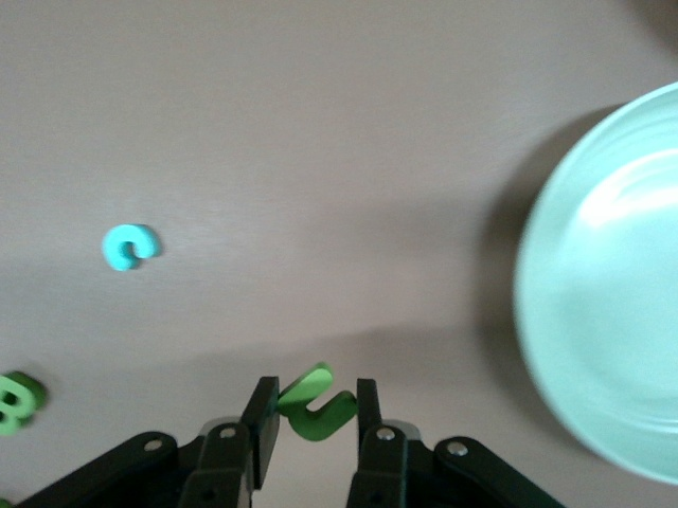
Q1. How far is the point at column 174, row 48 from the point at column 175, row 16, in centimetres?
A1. 1.6

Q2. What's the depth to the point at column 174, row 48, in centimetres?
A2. 20.6

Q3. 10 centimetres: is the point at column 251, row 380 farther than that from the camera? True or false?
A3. true

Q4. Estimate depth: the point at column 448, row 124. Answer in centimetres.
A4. 20.8

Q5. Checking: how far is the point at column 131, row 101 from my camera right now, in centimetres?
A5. 20.8

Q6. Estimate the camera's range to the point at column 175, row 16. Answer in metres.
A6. 0.205

